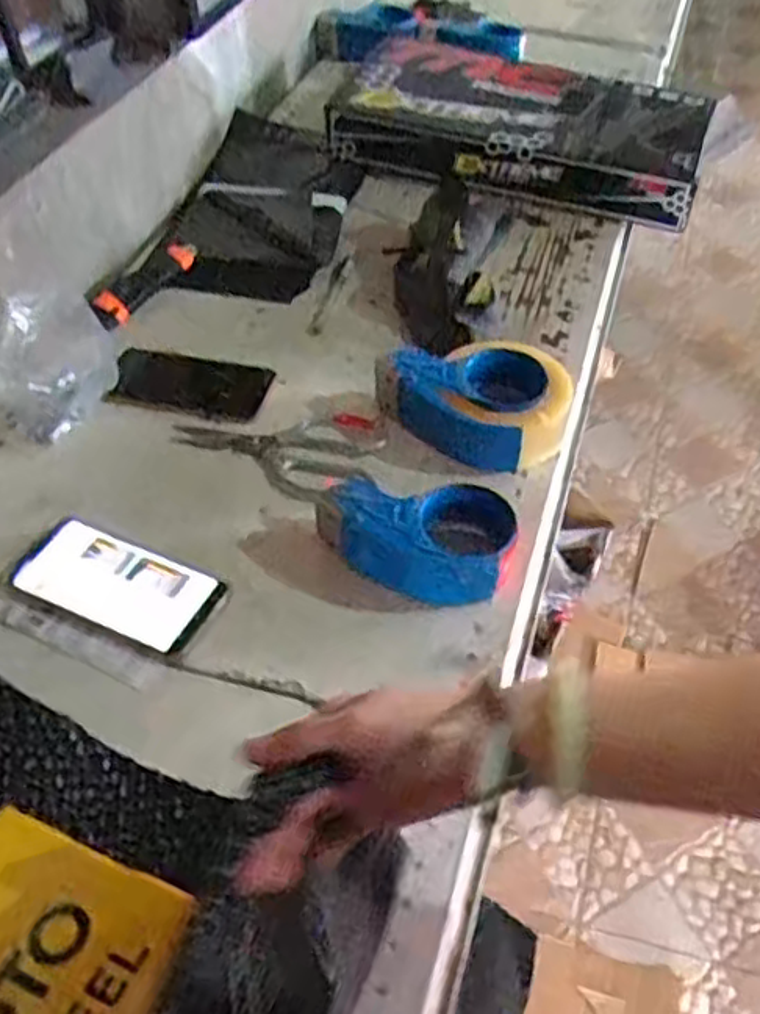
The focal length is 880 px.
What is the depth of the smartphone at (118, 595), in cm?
70.1
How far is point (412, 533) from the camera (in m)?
0.684
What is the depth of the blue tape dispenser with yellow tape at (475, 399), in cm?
83.6
